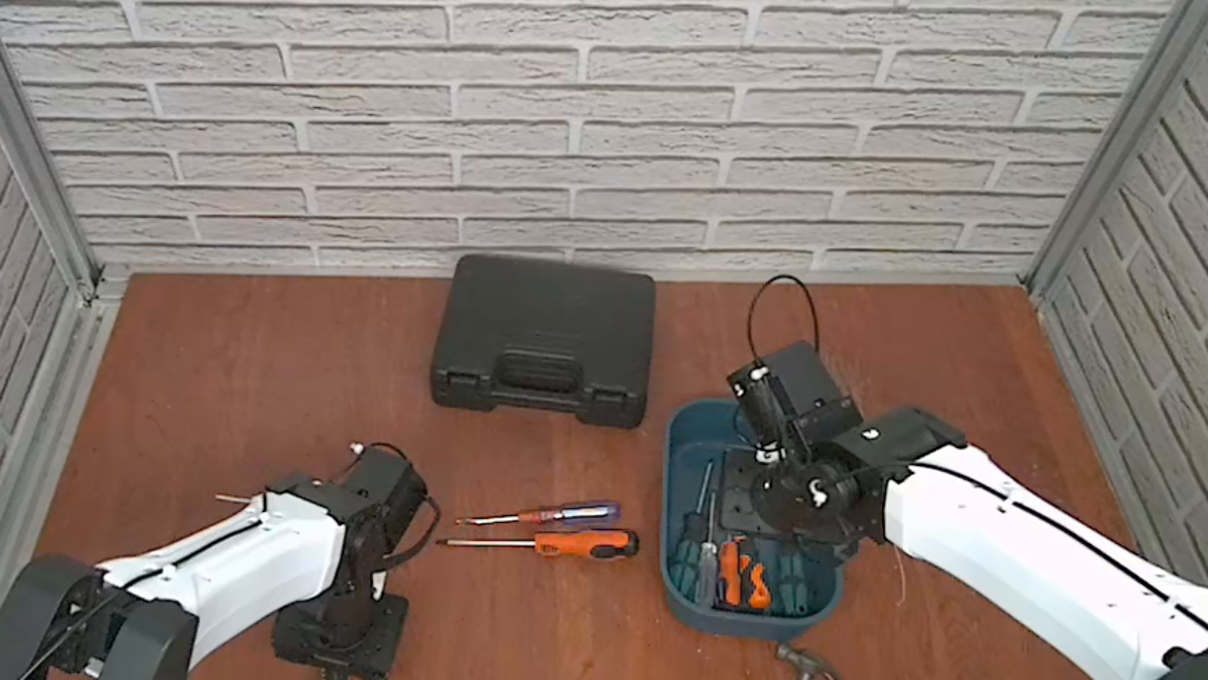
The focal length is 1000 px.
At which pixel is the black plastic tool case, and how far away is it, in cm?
(493, 307), 116.4 cm
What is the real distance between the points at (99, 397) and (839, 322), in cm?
86.2
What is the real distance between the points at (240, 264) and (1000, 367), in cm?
92.3
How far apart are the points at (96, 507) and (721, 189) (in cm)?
77.3
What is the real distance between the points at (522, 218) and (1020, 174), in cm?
57.5
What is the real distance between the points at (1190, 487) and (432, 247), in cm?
85.6
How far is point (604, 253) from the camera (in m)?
1.25
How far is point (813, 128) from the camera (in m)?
1.11
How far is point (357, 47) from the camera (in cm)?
103.6
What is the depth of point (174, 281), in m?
1.26
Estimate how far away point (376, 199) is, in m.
1.19
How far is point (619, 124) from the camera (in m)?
1.11
